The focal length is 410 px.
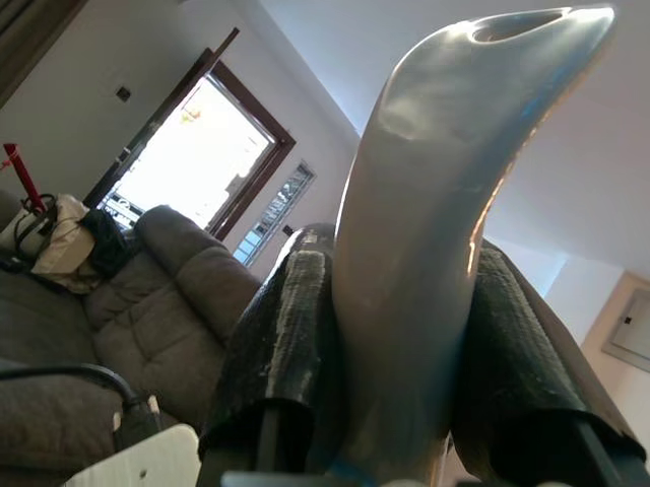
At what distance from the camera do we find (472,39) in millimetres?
67

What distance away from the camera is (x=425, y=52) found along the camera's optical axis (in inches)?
2.76

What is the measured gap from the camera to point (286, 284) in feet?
0.207

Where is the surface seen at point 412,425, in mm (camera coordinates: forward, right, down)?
(63, 13, 29)

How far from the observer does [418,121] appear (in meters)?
0.061

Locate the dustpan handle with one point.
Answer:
(427, 232)

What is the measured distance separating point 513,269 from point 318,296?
0.031 meters

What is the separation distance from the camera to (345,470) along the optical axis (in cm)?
6.4

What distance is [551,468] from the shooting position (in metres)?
0.064

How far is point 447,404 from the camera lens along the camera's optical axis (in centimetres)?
6.2

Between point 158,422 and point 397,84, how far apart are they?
0.185 metres

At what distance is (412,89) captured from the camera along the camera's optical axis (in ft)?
0.210

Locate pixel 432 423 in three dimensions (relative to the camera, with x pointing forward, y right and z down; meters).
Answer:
(0.063, 0.016, 0.029)
